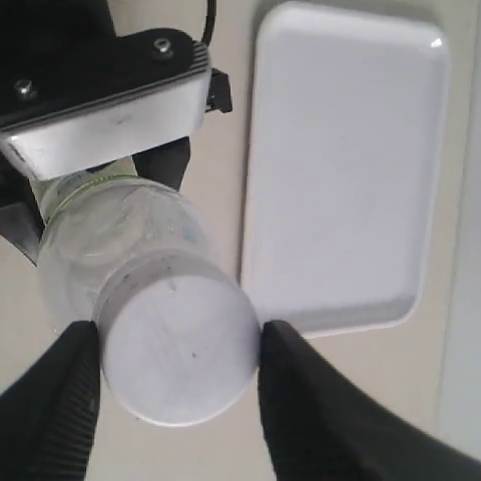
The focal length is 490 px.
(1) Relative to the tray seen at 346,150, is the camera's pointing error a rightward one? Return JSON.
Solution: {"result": "no"}
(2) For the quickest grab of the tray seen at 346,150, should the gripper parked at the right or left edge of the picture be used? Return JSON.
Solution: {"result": "right"}
